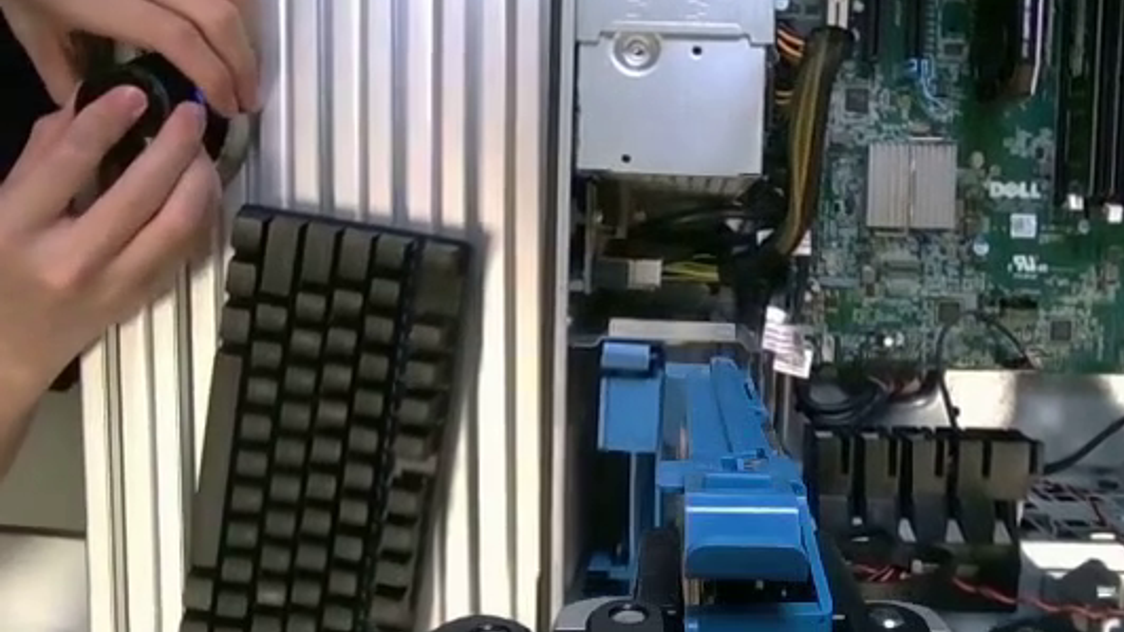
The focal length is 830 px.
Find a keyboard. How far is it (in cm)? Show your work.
Pixel: (317, 457)
Edge pixels: (203, 483), (425, 516)
Size in the image = √((425 - 203)² + (516 - 483)²) = 224 px
Physical size ≈ 11.7 cm
Depth = focal length × physical size / size in the image = 830 × 11.7 / 224 = 43.4 cm
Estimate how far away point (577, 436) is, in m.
0.315
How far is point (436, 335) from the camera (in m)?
0.421
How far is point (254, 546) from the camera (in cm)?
43.3
